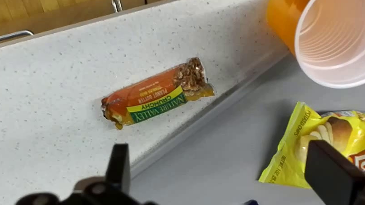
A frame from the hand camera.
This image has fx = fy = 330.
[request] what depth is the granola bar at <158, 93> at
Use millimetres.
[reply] The granola bar at <158, 93> sits about 366 millimetres away.
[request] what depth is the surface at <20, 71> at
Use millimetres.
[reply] The surface at <20, 71> sits about 366 millimetres away.
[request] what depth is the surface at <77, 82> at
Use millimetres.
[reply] The surface at <77, 82> sits about 378 millimetres away.
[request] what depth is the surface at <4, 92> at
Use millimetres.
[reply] The surface at <4, 92> sits about 373 millimetres away.
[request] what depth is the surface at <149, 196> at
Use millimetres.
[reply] The surface at <149, 196> sits about 449 millimetres away.
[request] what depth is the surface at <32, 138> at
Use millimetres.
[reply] The surface at <32, 138> sits about 399 millimetres away.
